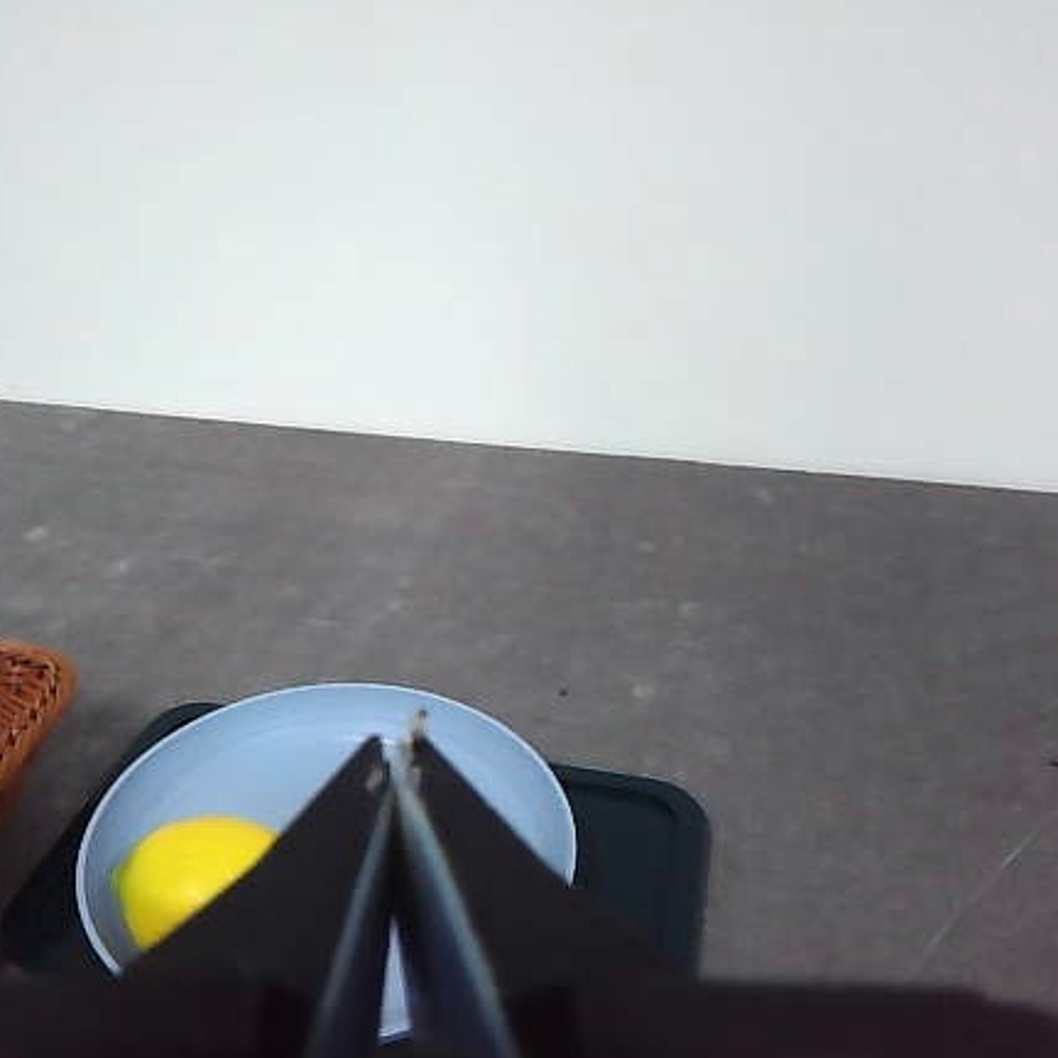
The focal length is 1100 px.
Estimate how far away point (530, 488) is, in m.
0.766
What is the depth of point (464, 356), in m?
0.808
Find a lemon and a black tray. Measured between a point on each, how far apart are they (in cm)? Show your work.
Lemon: at (187, 860), depth ≈ 39.5 cm
Black tray: at (637, 824), depth ≈ 48.2 cm
Difference across the image ≈ 18.0 cm
Depth difference = 48.2 - 39.5 = 8.7 cm
Distance = sqrt(difference across the image^2 + depth difference^2) = sqrt(18.0^2 + 8.7^2) = 20.0 cm
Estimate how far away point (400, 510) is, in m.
0.743
